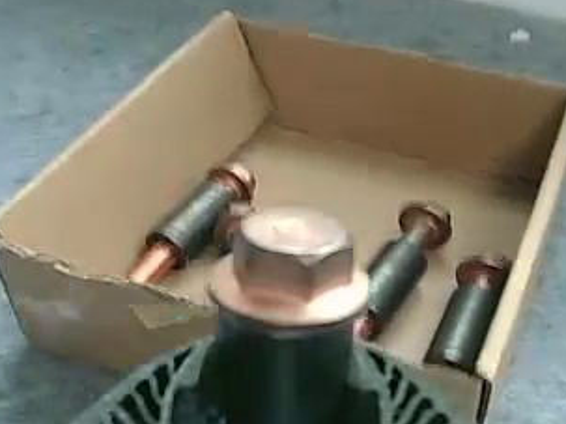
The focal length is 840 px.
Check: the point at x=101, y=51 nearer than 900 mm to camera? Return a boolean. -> True
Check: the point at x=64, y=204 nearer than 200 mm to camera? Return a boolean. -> False
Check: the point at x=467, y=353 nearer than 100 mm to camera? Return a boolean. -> False
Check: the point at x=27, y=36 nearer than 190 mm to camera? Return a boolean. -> False
